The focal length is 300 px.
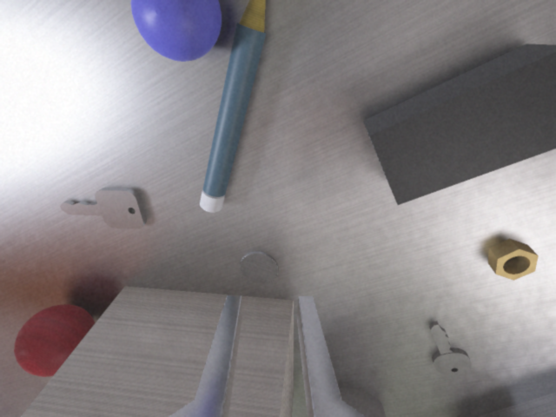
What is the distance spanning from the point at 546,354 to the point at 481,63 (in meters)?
0.171

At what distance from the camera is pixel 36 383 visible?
0.276m

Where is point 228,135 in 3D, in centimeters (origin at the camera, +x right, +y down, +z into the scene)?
(-2.0, -3.0, 12.3)

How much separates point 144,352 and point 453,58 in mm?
187

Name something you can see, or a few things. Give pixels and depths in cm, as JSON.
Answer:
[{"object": "bin", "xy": [169, 357], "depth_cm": 14.9}, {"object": "pen", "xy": [234, 103], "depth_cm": 11.6}, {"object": "key", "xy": [112, 208], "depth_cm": 15.9}, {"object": "nut", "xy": [515, 265], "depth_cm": 14.3}, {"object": "ball", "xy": [178, 26], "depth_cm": 9.1}, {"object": "block", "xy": [469, 124], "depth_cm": 9.9}]

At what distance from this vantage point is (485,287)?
0.512ft

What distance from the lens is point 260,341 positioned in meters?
0.155

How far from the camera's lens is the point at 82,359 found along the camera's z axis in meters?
0.150

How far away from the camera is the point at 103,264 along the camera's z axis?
0.611 feet

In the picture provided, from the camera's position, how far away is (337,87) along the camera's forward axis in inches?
4.67

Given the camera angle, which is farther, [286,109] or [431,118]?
[286,109]

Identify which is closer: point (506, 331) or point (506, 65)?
point (506, 65)

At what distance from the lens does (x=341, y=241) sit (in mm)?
154

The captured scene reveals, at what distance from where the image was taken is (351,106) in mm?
121

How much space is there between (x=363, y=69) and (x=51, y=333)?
219 millimetres

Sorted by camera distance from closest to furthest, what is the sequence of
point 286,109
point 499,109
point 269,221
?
1. point 499,109
2. point 286,109
3. point 269,221

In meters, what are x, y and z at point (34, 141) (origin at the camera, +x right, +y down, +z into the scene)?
(-0.121, -0.033, 0.149)

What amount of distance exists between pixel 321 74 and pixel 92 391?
0.554 ft
